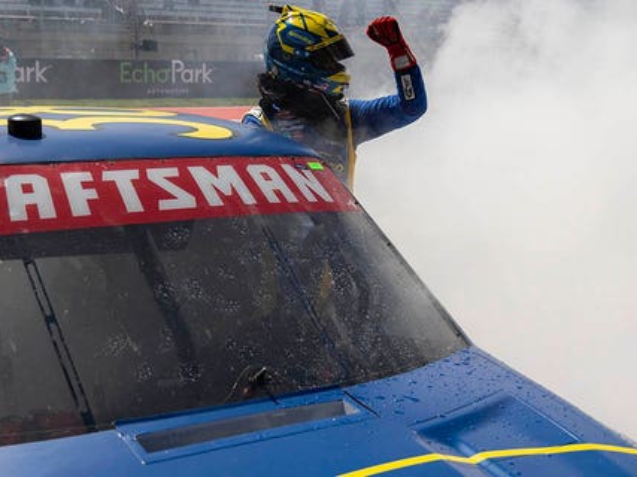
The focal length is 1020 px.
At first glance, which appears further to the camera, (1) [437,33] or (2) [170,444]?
(1) [437,33]

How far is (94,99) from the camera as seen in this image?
19129mm

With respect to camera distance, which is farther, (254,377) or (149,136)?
(149,136)

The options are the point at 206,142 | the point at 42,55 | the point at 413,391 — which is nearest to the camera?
the point at 413,391

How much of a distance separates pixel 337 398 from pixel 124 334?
46 cm

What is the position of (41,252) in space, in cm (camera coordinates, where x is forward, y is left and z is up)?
(211, 57, -3)

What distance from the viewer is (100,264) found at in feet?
7.07

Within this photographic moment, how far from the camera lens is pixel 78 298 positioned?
6.90ft

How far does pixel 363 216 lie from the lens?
8.92 ft

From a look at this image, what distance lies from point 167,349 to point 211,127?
0.93 m

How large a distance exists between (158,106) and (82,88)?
4.76 ft

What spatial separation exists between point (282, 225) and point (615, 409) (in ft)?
10.5

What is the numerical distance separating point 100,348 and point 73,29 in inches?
769

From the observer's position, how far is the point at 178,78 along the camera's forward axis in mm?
20108

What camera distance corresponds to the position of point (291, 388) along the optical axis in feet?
7.02

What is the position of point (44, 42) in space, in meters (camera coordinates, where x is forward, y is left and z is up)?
(20.29, 5.42, 3.87)

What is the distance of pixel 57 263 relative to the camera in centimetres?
212

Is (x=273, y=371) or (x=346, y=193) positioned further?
(x=346, y=193)

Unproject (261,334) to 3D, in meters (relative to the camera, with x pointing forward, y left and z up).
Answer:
(2.22, 0.12, -0.21)

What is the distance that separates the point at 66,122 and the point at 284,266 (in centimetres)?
73

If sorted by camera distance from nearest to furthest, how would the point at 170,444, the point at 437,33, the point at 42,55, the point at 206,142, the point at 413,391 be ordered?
the point at 170,444, the point at 413,391, the point at 206,142, the point at 437,33, the point at 42,55

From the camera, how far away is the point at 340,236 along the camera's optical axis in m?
2.58

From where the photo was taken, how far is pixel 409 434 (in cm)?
200
